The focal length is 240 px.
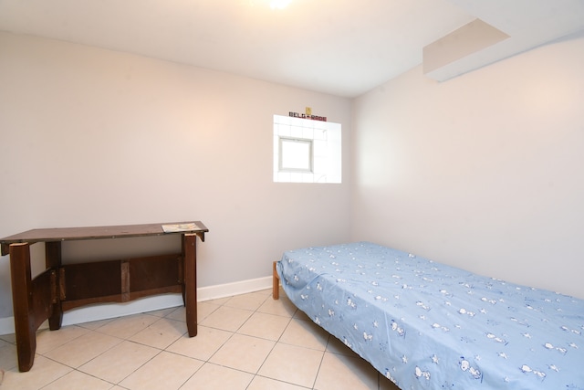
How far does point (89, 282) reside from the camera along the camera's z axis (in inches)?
83.1

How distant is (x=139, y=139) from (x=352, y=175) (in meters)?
2.56

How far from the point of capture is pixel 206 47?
86.2 inches

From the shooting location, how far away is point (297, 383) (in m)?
1.48

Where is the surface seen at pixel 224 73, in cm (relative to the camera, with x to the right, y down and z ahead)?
(-73, -132, 265)

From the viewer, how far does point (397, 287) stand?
66.1 inches

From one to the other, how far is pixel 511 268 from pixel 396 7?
2.07m

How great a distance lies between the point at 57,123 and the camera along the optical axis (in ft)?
6.83

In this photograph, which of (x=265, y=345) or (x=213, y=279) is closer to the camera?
(x=265, y=345)

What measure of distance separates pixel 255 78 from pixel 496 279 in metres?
2.95

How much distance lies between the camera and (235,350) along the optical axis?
1787 millimetres

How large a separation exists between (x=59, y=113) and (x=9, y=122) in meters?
0.33

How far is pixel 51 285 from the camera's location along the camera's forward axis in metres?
1.96

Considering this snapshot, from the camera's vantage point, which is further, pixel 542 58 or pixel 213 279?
pixel 213 279

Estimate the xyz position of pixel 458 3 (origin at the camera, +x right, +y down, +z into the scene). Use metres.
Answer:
(0.93, -1.07, 1.35)

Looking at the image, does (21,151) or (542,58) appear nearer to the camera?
(542,58)

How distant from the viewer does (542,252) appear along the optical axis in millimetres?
1679

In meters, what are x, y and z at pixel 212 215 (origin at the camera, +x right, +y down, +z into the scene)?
(-0.86, 0.22, 2.62)

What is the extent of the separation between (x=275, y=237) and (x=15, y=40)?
2.86 meters

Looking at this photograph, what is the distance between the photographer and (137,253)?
2334mm

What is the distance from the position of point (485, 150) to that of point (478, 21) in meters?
0.94
